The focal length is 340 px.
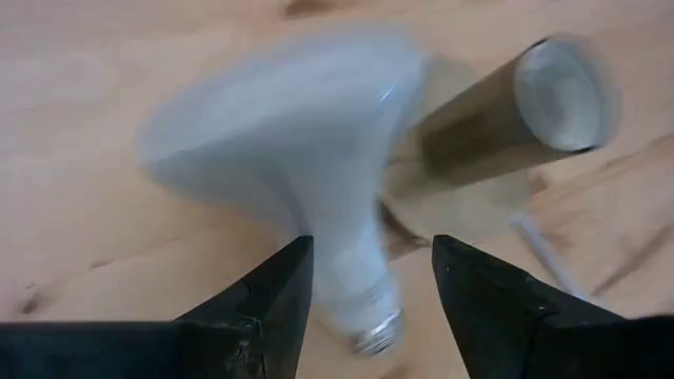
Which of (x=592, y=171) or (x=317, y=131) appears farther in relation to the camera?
(x=592, y=171)

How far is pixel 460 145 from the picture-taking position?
136 millimetres

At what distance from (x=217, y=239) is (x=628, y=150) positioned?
0.249 m

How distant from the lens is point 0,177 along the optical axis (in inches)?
4.87

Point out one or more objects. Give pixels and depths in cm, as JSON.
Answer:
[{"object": "lightbulb", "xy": [284, 137], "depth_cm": 13.9}]

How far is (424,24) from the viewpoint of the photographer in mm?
180

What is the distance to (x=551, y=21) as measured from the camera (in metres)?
0.205

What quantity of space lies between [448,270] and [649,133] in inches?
8.81

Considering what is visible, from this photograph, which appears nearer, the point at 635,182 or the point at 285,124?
the point at 285,124

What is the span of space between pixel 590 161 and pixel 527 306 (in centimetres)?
18.8

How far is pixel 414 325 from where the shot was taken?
0.163 m

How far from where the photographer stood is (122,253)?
5.21 inches

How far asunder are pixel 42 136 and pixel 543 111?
17.7 cm

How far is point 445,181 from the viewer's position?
16.3 cm

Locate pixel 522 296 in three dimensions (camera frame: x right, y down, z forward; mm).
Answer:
(35, 20, 66)

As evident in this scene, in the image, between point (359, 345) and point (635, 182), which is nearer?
point (359, 345)

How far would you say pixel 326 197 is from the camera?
0.474 ft

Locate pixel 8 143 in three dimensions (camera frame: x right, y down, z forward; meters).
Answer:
(-0.123, -0.018, 0.125)
